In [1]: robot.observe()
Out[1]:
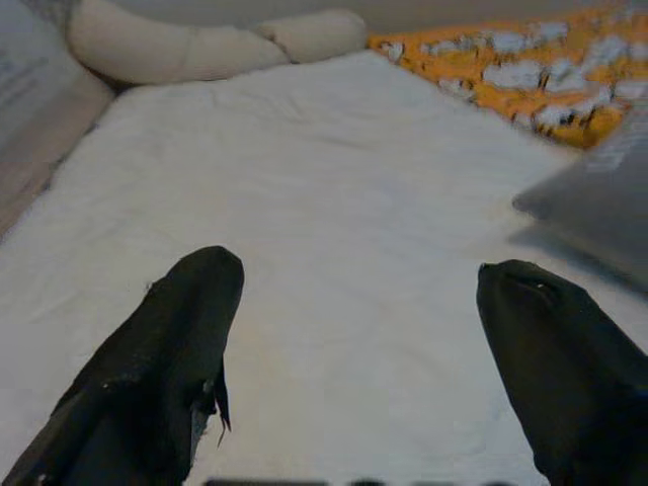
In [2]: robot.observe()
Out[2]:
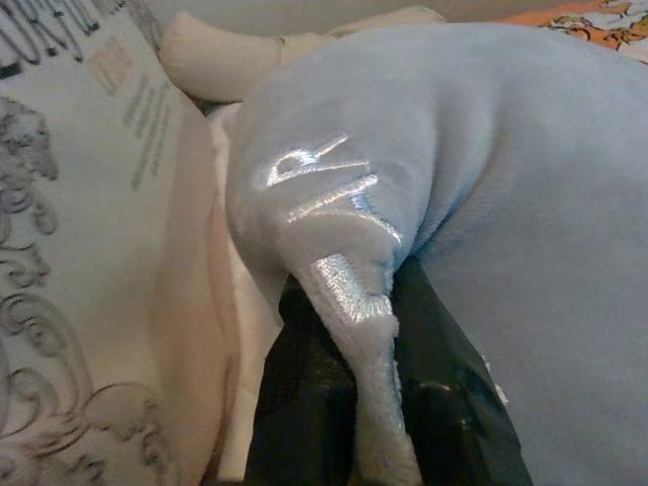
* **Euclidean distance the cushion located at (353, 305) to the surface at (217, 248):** 43.7 centimeters.
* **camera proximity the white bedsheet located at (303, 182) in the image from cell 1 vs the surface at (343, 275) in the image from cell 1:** The surface at (343, 275) in the image from cell 1.
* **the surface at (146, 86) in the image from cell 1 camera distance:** 100.7 centimeters.
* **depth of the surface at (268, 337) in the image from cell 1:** 33.7 centimeters.
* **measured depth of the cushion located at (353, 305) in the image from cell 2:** 6.2 centimeters.
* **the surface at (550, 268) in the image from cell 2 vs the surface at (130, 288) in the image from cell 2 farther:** The surface at (130, 288) in the image from cell 2.
